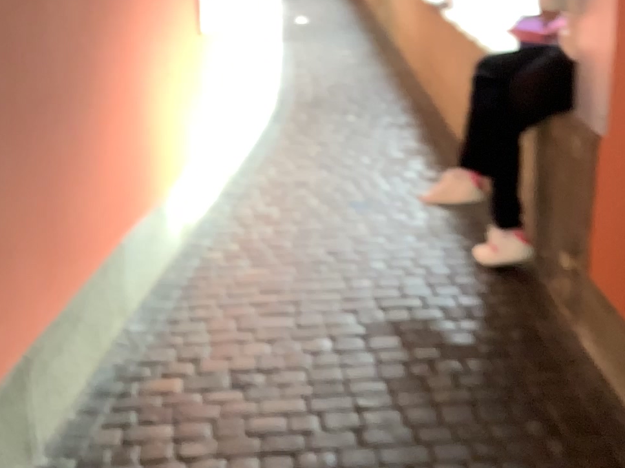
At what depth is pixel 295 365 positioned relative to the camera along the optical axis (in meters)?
3.11

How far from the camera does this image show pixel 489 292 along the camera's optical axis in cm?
359

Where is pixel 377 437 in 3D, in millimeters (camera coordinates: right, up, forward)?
(167, -518, 2688)

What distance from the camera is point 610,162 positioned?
2.97m

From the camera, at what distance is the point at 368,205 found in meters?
4.64

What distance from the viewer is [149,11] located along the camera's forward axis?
348 centimetres

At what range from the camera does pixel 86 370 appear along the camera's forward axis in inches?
113

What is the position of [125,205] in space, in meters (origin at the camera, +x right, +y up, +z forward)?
(-0.58, 0.09, 3.27)

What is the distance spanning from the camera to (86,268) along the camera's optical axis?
292cm

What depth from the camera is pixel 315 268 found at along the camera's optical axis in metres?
3.88

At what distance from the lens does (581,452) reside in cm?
258
